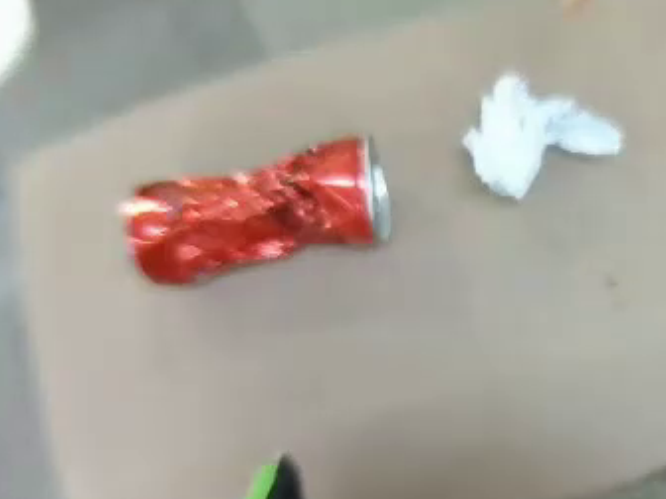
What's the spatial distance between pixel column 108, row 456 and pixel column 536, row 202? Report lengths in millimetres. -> 268 mm.
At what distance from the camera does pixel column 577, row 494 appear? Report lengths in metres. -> 0.316 m.
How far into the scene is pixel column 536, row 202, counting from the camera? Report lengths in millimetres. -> 349 mm.
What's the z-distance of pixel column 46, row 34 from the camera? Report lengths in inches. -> 63.4 in.
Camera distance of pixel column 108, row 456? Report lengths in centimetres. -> 37.8 cm.
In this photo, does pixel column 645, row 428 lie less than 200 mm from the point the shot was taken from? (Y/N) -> N.
